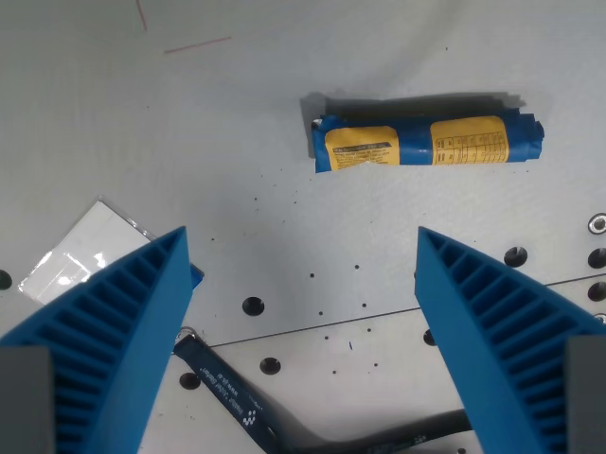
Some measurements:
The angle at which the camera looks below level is 66°.
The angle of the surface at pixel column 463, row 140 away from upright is 65°.
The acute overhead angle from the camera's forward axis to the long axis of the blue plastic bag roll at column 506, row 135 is 88°.
